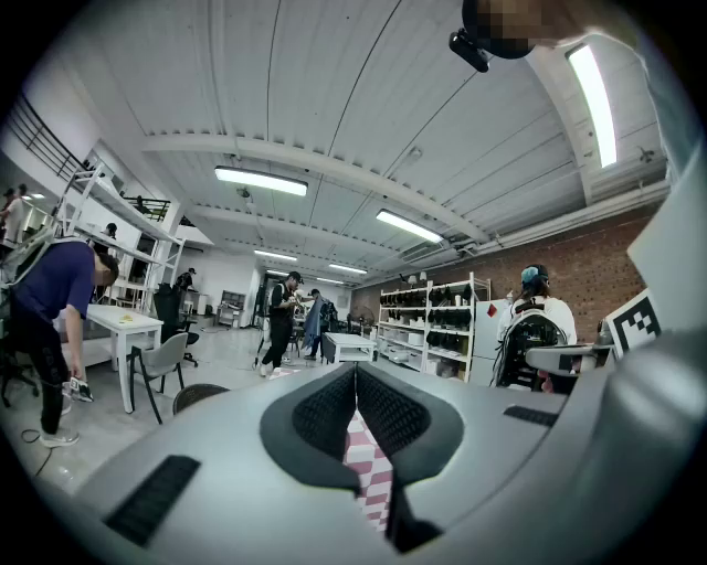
**Taking the surface at (337, 145) as the reference, how far behind it is the surface at (442, 210) in depth?**
The additional distance from the camera to the surface at (442, 210), beyond the surface at (337, 145), is 0.73 metres.

**Taking the surface at (393, 134) as the reference, how far behind it is the surface at (356, 171) in depth?**
The additional distance from the camera to the surface at (356, 171), beyond the surface at (393, 134), is 0.47 metres.

**Taking the surface at (360, 152) as the reference, how far behind it is the surface at (457, 289) in depth?**
The additional distance from the camera to the surface at (457, 289), beyond the surface at (360, 152), is 1.21 metres.

